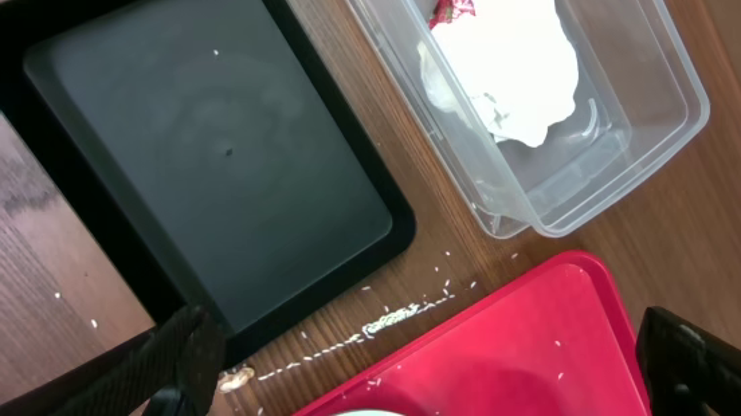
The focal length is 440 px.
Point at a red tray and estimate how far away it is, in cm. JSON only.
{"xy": [532, 354], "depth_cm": 40.6}
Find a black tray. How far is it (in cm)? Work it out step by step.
Position in the image: (175, 106)
Edges: (75, 209), (321, 63)
Size in pixels = √((321 − 75)² + (209 − 63)²) = 286 px
True size ≈ 19.4 cm
Distance from the camera = focal length × true size / size in pixels = 440 × 19.4 / 286 = 29.8 cm
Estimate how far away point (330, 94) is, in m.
0.352
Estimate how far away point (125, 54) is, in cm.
31.2
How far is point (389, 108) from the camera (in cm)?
37.1
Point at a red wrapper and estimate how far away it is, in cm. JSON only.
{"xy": [454, 4], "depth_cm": 36.2}
